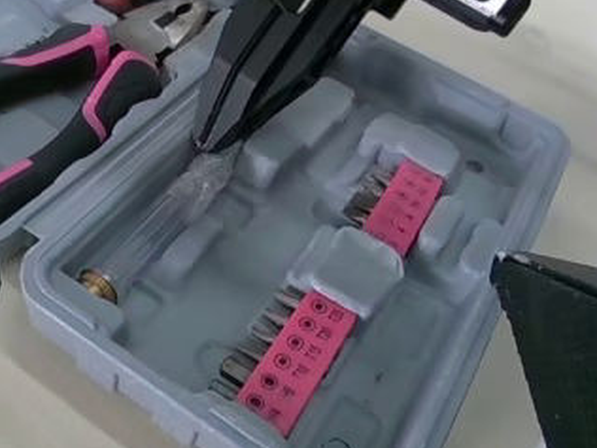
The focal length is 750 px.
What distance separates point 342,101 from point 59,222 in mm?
124

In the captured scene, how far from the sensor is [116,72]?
258 mm

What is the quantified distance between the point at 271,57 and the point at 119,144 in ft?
0.18

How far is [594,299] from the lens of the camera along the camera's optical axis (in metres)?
0.09

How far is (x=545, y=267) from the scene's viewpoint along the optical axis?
3.81 inches

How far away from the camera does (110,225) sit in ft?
0.71

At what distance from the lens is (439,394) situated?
0.21 m

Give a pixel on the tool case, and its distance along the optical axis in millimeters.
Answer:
(418, 390), 221 millimeters

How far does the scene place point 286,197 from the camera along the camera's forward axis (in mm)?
256

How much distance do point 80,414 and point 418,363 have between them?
0.10 metres

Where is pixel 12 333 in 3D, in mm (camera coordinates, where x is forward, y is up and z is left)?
(202, -31, 82)

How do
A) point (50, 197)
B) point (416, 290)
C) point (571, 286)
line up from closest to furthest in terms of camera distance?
point (571, 286) → point (50, 197) → point (416, 290)

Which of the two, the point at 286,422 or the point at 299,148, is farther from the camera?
the point at 299,148

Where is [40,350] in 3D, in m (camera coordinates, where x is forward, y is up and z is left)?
(0.201, -0.036, 0.073)

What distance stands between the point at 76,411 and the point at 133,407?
0.050 feet

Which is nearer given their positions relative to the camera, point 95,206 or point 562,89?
point 95,206

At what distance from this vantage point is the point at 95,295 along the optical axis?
0.20m

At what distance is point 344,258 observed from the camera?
23.0 centimetres
